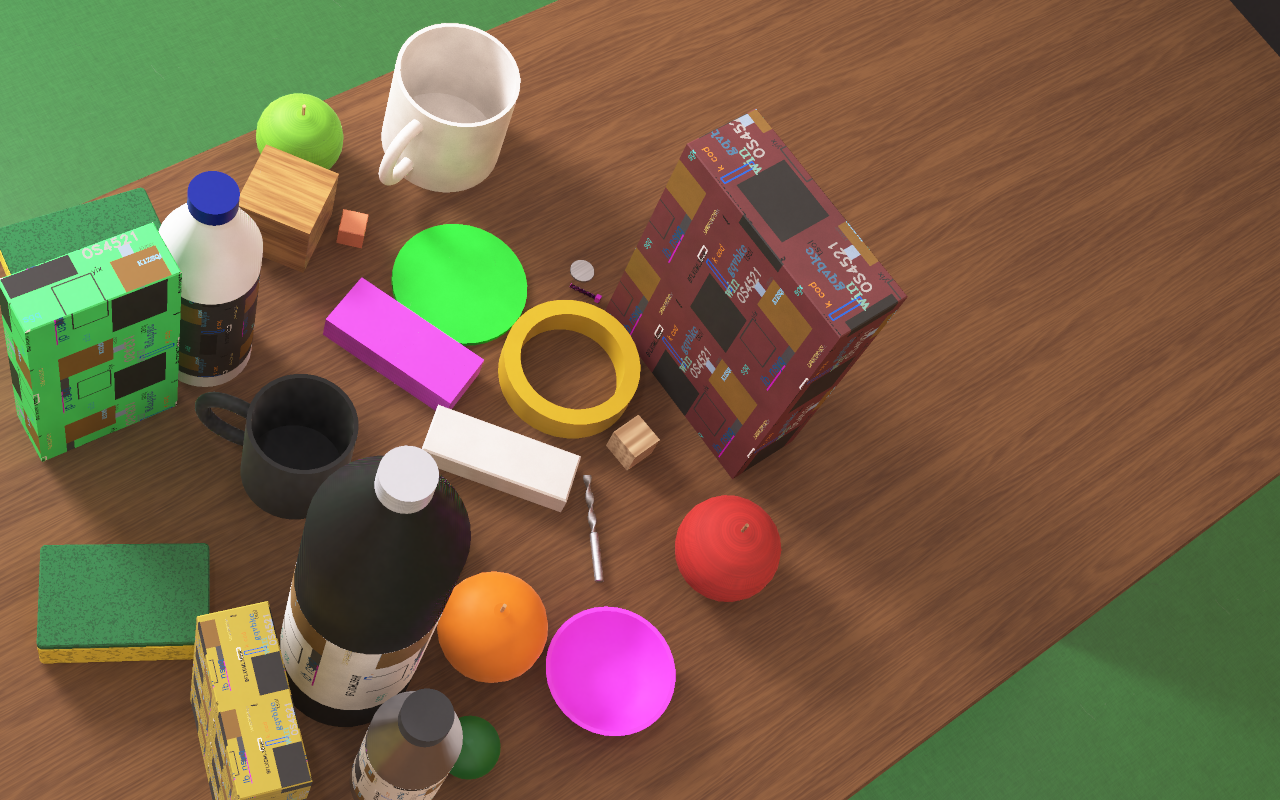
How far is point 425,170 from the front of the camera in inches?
49.99

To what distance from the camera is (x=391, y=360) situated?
1.196 m

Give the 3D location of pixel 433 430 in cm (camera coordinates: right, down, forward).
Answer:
(-14.1, 2.1, 118.4)

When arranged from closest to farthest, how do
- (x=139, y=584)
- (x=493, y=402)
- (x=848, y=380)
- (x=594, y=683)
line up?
(x=139, y=584) < (x=594, y=683) < (x=493, y=402) < (x=848, y=380)

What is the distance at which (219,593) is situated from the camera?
3.673 ft

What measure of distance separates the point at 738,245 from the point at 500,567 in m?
0.275

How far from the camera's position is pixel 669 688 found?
3.748ft

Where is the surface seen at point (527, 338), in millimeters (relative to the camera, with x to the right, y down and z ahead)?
(-81, -44, 1249)

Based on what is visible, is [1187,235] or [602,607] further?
[1187,235]

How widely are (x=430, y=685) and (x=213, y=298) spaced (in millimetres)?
286

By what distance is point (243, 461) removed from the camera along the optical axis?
1131mm

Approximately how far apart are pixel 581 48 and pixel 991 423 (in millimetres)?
439

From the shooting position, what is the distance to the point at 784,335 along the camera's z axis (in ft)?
3.621

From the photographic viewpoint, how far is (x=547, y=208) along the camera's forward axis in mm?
1310

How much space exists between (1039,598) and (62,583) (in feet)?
2.238

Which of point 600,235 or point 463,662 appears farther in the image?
point 600,235

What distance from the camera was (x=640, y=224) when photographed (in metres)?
1.325
